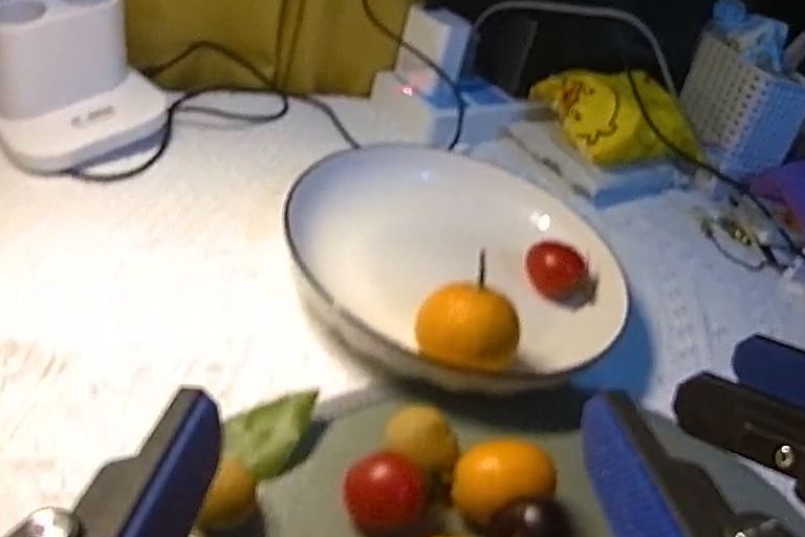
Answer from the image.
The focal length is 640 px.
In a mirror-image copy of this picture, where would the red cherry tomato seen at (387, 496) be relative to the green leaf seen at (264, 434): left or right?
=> left
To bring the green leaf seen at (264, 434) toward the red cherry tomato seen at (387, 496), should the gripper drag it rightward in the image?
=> yes
